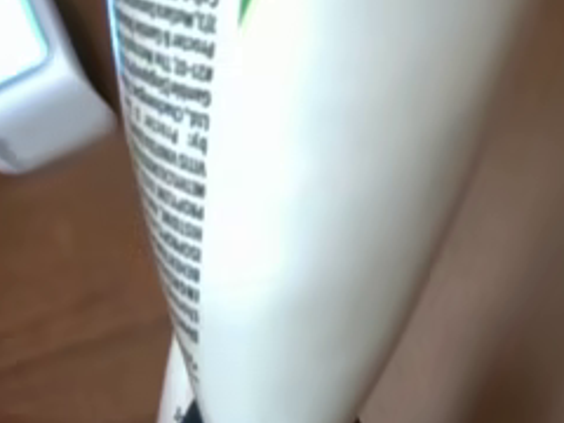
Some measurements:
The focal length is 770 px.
From where the camera stands, is the spot at pixel 450,311 or the spot at pixel 339,365 closer? -> The spot at pixel 339,365 is closer to the camera.
How far does the camera sit from the spot at pixel 344,27? In metres, please. -> Depth: 0.058 m.
Distance of the spot at pixel 266,377 from camera < 0.09 m? -> yes
Which has more distance from the camera: the spot at pixel 309,137 or the spot at pixel 22,367? -> The spot at pixel 22,367, it's more distant.
Less than 0.16 m between the lens and the spot at pixel 198,238? -> yes
